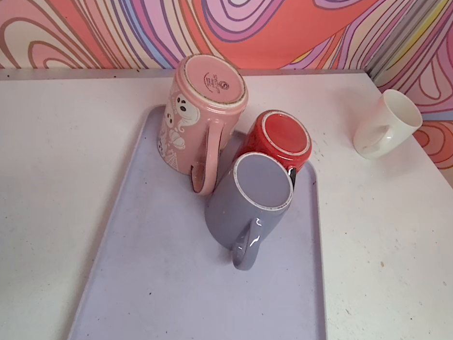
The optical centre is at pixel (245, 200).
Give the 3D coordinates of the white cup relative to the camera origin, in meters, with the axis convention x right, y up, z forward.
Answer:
(0.234, 0.120, 0.529)
